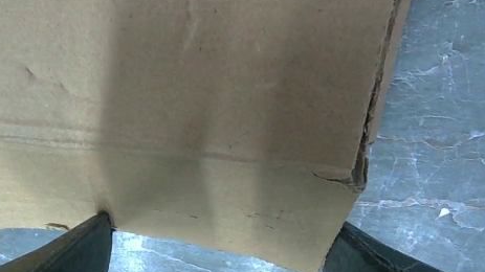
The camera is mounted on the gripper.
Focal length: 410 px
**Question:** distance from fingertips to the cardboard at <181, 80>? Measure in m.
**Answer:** The cardboard at <181, 80> is 0.061 m away.

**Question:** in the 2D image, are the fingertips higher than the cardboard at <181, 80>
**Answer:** No.

